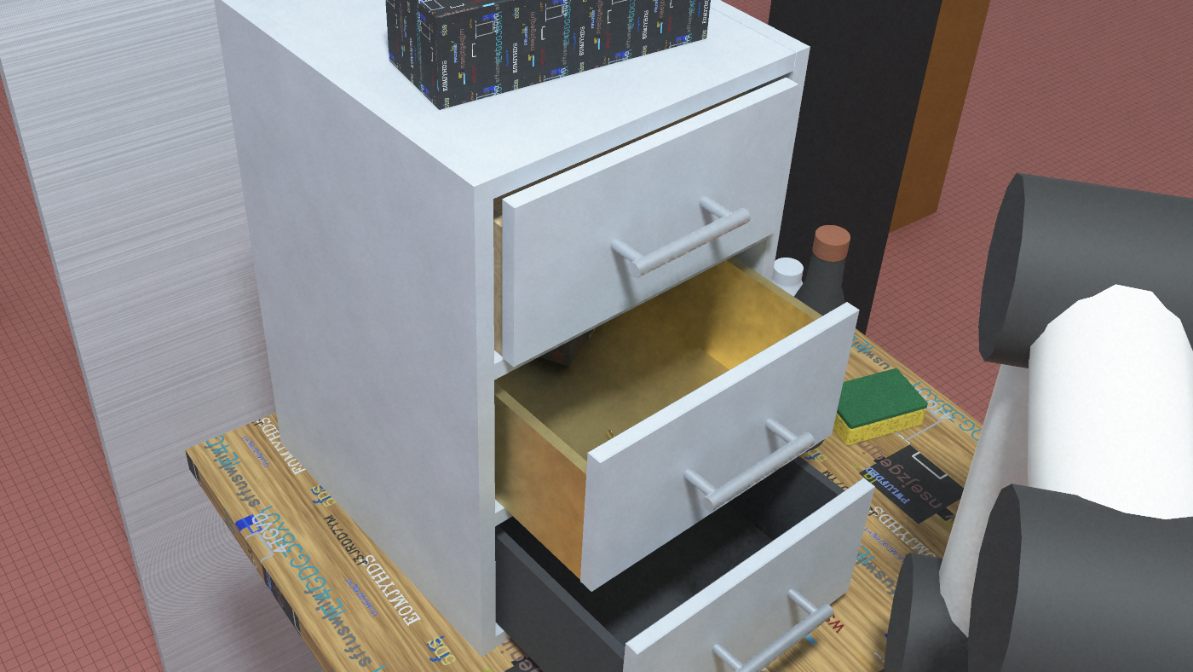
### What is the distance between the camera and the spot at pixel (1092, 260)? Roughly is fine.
0.69 m

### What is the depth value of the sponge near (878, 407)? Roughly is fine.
1.26 m

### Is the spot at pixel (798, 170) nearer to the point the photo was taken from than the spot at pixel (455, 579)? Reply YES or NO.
NO

